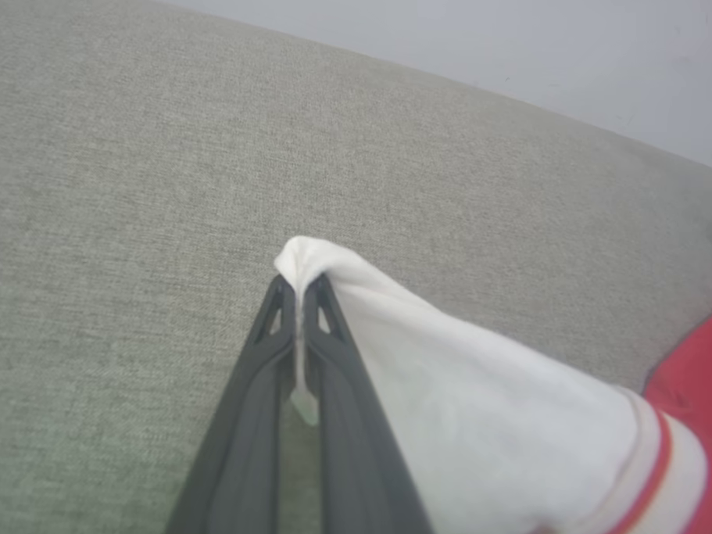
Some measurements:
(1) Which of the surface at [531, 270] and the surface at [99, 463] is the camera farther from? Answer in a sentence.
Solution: Comparing the surface at [99, 463] and the surface at [531, 270], the more distant object is the surface at [531, 270].
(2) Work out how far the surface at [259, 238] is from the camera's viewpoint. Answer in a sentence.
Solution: From the lens, the surface at [259, 238] is about 159 mm away.
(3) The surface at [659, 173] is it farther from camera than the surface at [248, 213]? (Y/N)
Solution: Y
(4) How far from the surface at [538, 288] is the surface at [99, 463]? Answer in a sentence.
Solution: The segment joining the surface at [99, 463] and the surface at [538, 288] has a length of 194 mm.
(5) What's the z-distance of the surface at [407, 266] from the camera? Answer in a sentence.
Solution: The estimated depth of the surface at [407, 266] from the camera is 178 mm.
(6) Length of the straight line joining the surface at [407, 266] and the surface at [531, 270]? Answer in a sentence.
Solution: The estimated distance from the surface at [531, 270] to the surface at [407, 266] is 71 mm.
